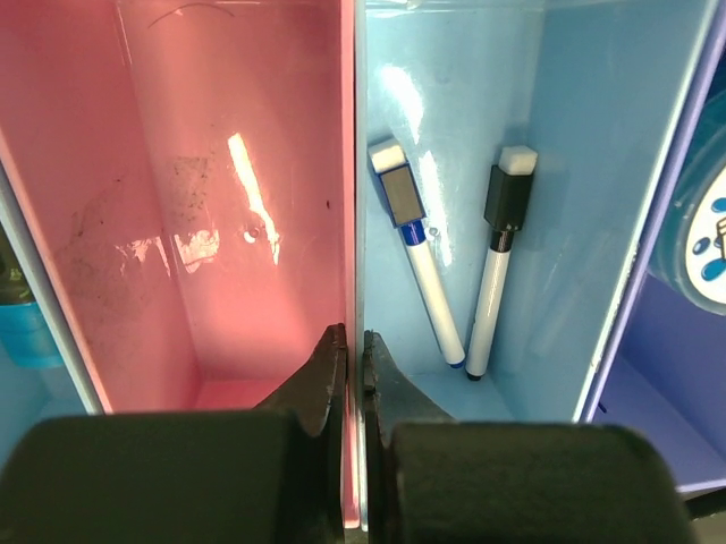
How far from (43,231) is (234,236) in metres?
0.067

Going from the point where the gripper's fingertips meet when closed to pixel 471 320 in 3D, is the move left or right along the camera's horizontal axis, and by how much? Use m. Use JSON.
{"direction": "right", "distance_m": 0.050}

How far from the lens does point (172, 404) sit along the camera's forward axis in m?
0.167

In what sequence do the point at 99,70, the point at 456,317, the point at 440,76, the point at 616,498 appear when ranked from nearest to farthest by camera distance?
the point at 616,498, the point at 99,70, the point at 440,76, the point at 456,317

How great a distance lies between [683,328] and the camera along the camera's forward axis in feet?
0.594

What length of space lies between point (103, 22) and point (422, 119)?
0.101 meters

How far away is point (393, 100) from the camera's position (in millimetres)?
153

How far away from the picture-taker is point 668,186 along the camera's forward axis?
0.104 metres

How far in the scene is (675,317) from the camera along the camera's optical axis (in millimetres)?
183

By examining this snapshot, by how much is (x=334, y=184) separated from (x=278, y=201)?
21mm

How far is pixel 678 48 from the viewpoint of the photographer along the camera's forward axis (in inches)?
3.77

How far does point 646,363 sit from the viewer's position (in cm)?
20.1

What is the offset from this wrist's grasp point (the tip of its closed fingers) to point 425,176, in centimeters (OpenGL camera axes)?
(2.5, 5.7, -1.7)

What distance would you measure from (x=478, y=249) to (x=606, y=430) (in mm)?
152

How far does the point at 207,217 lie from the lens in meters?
0.162

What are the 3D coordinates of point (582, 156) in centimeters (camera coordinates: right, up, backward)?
(6.4, 3.5, -12.9)

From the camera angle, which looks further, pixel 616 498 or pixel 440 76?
pixel 440 76

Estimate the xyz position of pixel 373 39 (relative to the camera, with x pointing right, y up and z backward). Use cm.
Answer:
(0.3, 7.6, -14.1)

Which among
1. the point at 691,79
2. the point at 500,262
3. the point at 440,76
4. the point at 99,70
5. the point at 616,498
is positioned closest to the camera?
the point at 616,498

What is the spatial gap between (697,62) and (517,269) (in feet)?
0.296

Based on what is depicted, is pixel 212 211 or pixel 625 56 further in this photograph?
pixel 212 211

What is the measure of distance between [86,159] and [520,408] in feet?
0.587

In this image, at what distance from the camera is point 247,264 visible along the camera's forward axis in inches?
6.76

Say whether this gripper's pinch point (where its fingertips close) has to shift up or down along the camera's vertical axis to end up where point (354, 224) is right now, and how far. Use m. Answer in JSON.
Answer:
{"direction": "up", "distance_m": 0.031}

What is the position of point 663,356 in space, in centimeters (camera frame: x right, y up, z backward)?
(13.2, -3.5, -19.3)

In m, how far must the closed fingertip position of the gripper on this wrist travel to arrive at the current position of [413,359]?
0.070
